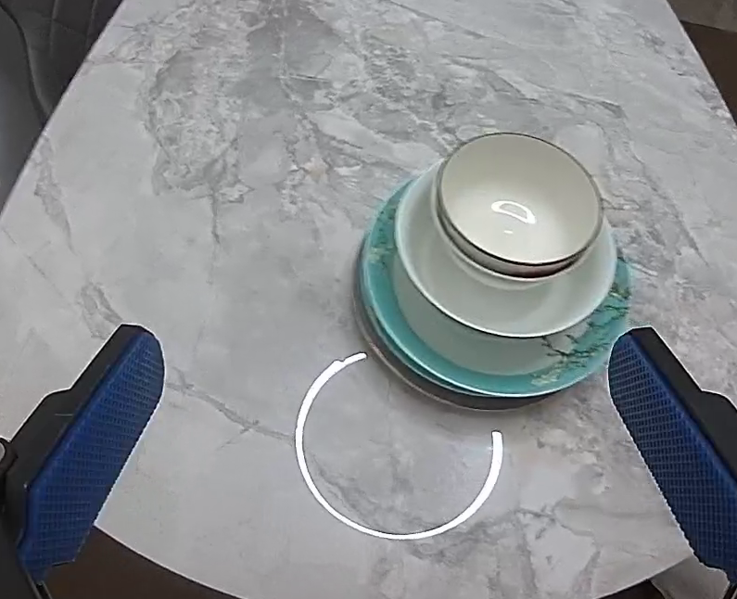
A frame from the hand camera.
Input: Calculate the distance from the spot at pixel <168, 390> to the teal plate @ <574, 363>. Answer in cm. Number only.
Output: 29.7
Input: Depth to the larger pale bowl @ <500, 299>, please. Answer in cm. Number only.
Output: 37.0
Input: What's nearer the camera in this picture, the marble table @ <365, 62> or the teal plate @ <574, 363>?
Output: teal plate
